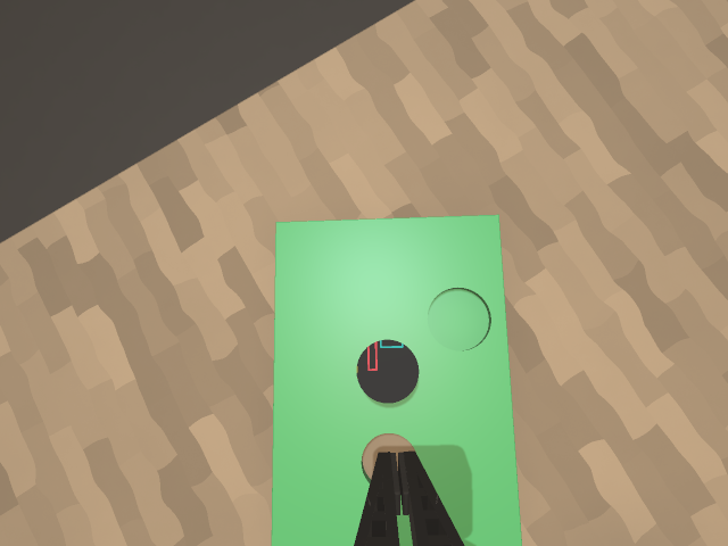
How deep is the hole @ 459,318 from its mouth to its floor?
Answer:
Approx. 7 mm.
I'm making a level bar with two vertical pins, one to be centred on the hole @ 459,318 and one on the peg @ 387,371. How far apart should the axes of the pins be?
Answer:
Approx. 54 mm.
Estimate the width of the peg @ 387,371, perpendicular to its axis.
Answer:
Approx. 35 mm.
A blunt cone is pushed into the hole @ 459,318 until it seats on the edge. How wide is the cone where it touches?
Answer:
Approx. 39 mm.
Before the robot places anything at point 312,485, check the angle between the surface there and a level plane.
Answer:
Approx. 0°.
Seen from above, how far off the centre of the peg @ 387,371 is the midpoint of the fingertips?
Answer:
Approx. 26 mm.
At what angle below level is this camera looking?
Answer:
Approx. 80°.
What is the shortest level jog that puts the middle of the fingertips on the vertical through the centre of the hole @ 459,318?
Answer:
Approx. 70 mm.
